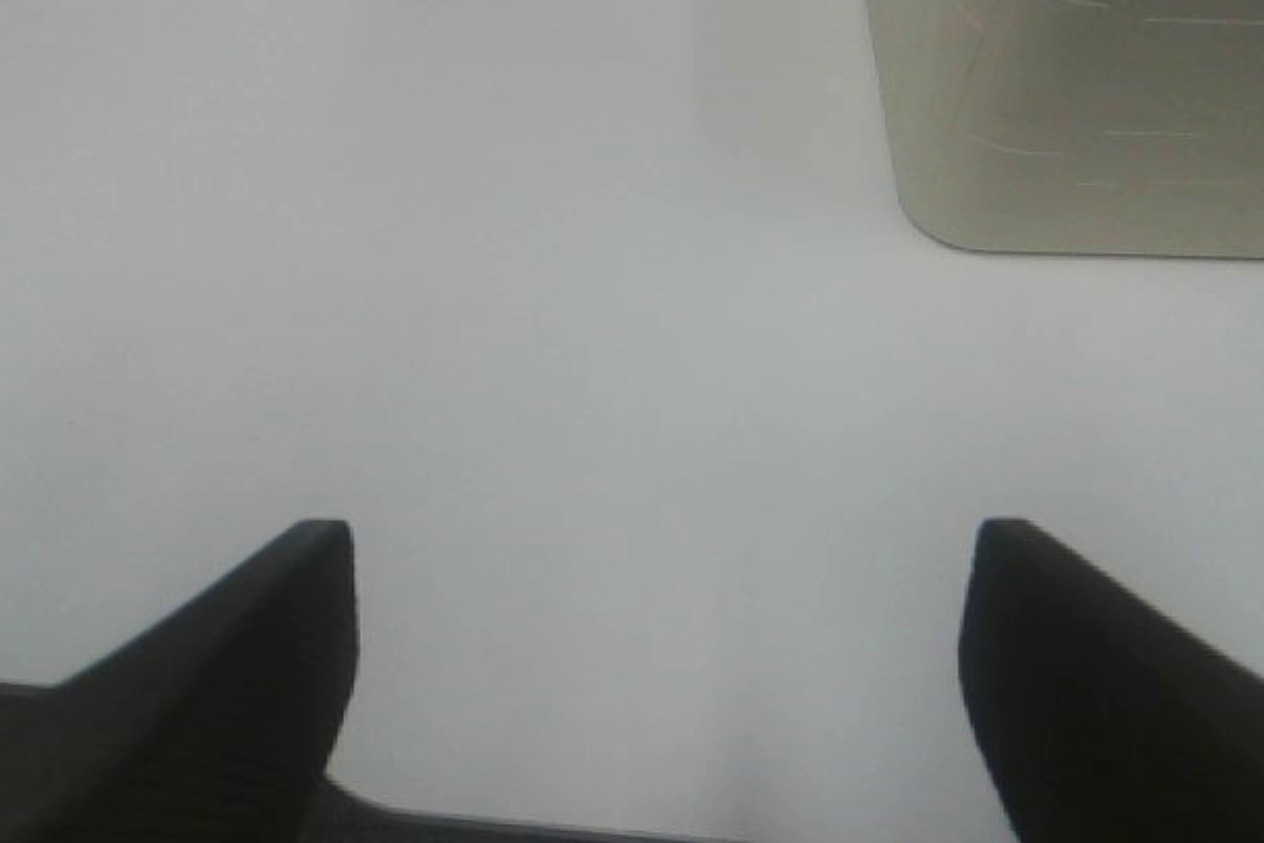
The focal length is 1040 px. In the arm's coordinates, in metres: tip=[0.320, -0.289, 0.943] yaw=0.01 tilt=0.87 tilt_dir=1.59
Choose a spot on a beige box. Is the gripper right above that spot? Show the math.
Beige box: pixel (1098, 48)
Where the gripper would land: (645, 789)
Gap right in the image ≈ 0.142 m
Gap up in the image ≈ 0.208 m
Image right, in the arm's axes = (cos(yaw), sin(yaw)) = (cos(0.01), sin(0.01)) = (1.000, 0.010)
Image up, in the arm's axes = (-sin(yaw), cos(yaw)) = (-0.010, 1.000)
Move = gap right · image right + gap up · image up = 0.142 · (1.000, 0.010) + 0.208 · (-0.010, 1.000) = (0.140, 0.209) m
Goal = tip + move = (0.320, -0.289) + (0.140, 0.209) = (0.460, -0.080) m
Length of the move = √(0.140² + 0.209²) = 0.252 m
Lined up (within 0.02 m)? 0.252 ≥ 0.02, so no
